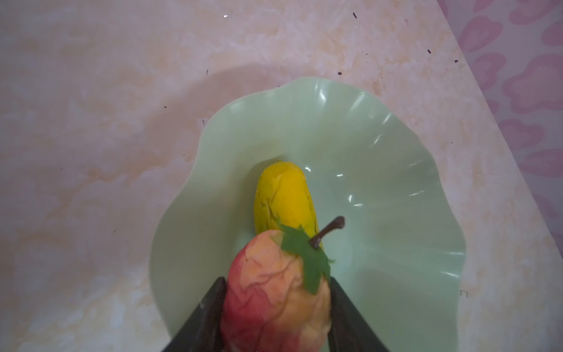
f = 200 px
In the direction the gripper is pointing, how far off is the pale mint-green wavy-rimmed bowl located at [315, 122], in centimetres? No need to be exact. Approximately 10 cm.
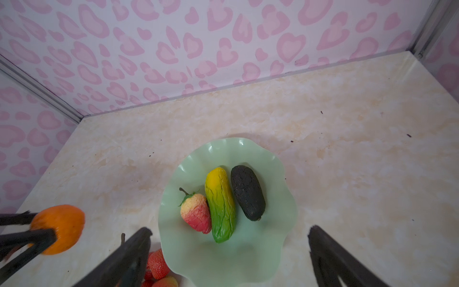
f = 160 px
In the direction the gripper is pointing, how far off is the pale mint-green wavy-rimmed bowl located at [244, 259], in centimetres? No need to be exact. Approximately 8 cm.
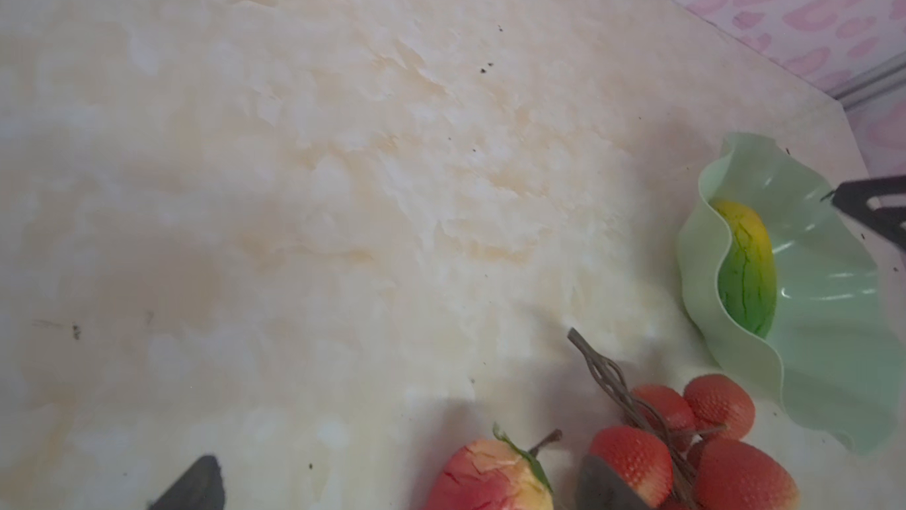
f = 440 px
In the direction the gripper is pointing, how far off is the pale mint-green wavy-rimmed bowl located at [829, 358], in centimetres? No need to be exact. Approximately 21 cm.
